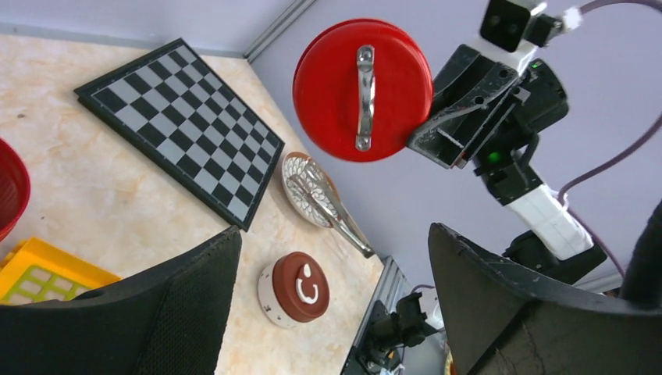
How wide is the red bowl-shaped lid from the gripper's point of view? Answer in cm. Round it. 10
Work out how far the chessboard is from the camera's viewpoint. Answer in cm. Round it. 57
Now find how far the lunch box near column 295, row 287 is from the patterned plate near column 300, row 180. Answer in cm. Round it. 27
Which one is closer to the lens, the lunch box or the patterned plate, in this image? lunch box
